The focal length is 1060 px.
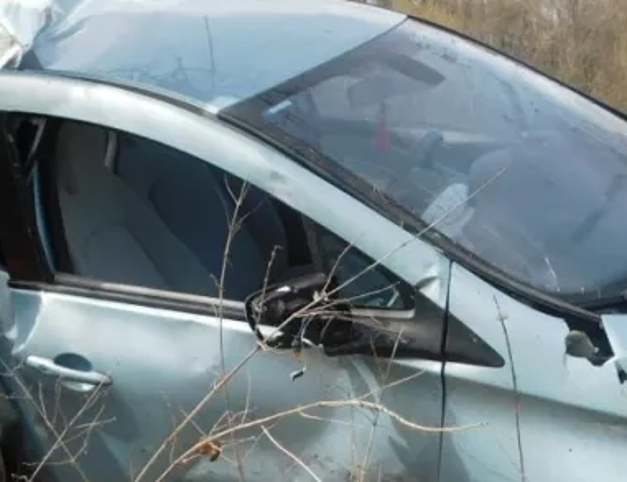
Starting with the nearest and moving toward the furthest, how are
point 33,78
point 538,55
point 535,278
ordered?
1. point 535,278
2. point 33,78
3. point 538,55

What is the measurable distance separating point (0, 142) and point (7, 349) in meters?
0.57

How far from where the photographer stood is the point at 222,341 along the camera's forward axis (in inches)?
101

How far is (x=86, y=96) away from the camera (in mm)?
2842

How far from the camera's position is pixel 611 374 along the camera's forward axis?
2220 mm

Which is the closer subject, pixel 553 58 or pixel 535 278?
pixel 535 278

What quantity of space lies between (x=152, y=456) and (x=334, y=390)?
0.54 metres

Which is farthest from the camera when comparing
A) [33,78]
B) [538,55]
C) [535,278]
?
[538,55]

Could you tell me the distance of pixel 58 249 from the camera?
2938 mm

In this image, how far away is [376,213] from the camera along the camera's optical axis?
2488 mm

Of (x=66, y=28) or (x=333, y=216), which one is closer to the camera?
(x=333, y=216)

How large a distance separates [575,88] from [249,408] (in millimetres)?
1898

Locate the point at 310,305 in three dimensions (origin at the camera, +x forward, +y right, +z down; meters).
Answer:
(2.40, -0.01, 0.15)

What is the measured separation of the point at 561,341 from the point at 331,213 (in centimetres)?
61

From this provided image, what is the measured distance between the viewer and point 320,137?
8.92 ft

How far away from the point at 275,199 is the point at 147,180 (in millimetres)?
537

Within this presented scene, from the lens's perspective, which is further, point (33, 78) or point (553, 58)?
point (553, 58)

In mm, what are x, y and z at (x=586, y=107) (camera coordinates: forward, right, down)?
(3515, 908, -441)

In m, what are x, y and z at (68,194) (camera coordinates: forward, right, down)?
(2.96, -0.68, -0.12)

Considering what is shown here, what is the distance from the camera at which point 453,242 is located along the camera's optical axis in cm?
246

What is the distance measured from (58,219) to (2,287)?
0.24m

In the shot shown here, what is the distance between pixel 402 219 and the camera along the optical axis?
2.49m

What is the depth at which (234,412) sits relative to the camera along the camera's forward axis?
2522 mm
